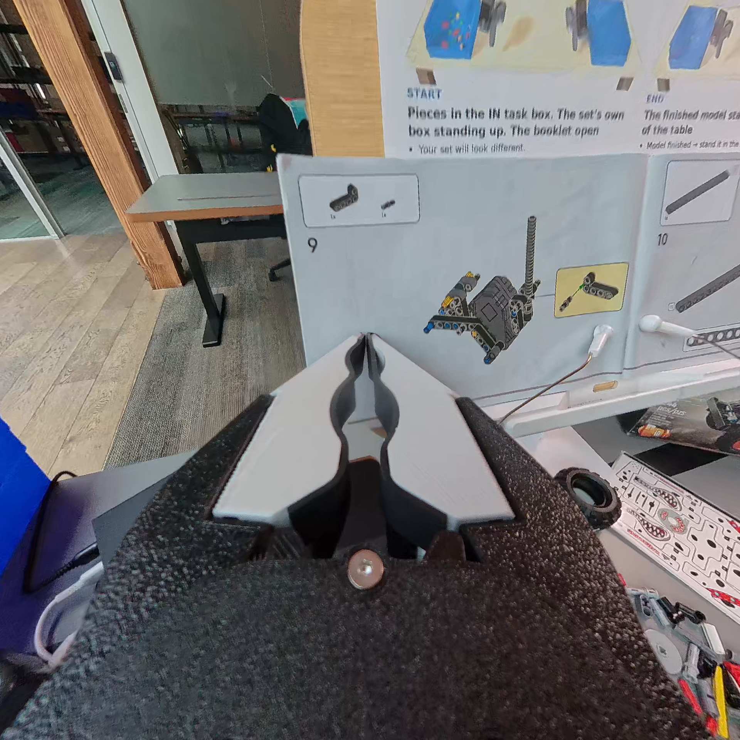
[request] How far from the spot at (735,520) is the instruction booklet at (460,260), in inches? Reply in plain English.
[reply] Close to 15.4in.
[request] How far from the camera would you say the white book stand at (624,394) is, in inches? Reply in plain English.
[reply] I'd say 7.4in.
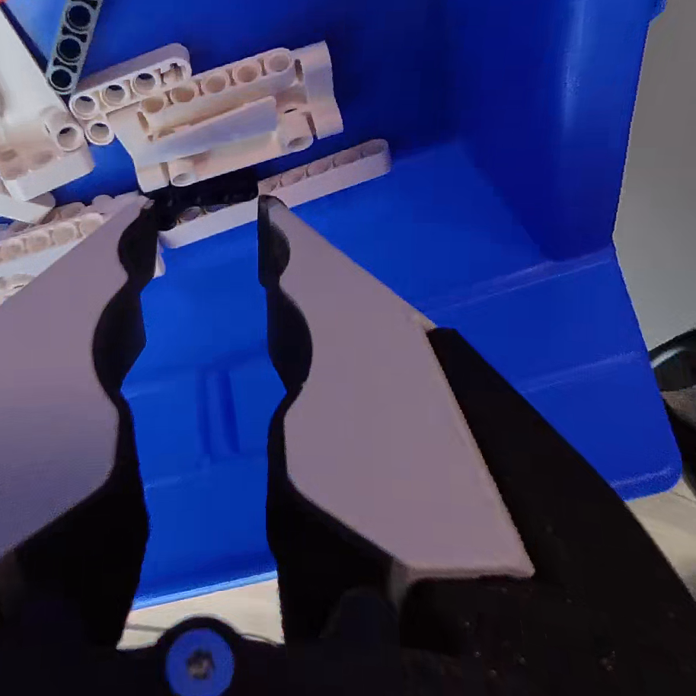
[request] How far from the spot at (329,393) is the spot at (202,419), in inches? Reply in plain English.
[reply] Close to 3.0in.
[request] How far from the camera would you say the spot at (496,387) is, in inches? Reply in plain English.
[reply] I'd say 3.7in.
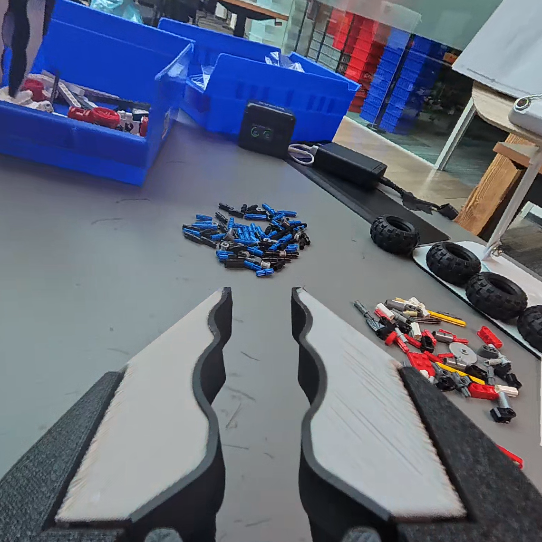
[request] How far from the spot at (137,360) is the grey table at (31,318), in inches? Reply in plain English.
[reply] Close to 6.8in.
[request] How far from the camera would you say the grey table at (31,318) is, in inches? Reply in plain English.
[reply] I'd say 8.9in.
